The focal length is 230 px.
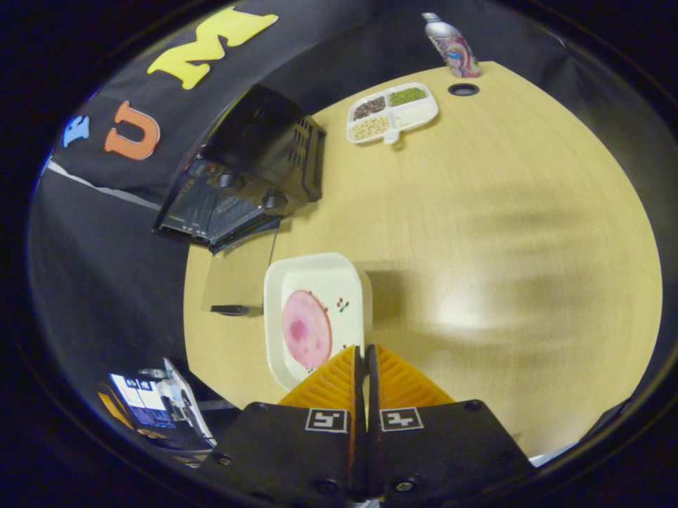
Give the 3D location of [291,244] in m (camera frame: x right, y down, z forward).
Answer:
(-0.080, -0.018, 0.372)

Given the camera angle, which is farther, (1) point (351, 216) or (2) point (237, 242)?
(2) point (237, 242)

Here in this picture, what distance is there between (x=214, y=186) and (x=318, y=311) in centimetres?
22.5

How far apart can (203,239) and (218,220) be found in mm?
74

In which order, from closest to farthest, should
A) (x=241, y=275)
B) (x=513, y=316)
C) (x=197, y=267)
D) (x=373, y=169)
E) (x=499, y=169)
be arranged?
(x=513, y=316) < (x=499, y=169) < (x=373, y=169) < (x=241, y=275) < (x=197, y=267)

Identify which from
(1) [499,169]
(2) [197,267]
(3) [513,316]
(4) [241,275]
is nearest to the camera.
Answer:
(3) [513,316]

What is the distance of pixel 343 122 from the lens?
15.38 inches

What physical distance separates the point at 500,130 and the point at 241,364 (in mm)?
647

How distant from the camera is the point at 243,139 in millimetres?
243

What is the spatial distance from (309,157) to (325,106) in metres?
0.299

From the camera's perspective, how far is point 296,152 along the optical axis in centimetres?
32.2

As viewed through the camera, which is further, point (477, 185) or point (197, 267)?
point (197, 267)

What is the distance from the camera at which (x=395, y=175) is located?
27.8cm

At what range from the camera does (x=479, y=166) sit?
20.8 centimetres

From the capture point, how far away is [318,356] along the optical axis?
175mm

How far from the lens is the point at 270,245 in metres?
0.404

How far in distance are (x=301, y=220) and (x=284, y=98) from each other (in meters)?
0.272

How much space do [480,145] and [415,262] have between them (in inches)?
7.47

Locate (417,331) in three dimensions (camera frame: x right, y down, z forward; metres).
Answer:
(0.079, 0.091, 0.211)

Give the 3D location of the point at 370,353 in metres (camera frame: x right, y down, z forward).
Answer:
(0.018, 0.071, 0.128)

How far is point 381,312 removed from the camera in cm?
24.3

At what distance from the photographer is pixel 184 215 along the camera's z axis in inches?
16.75
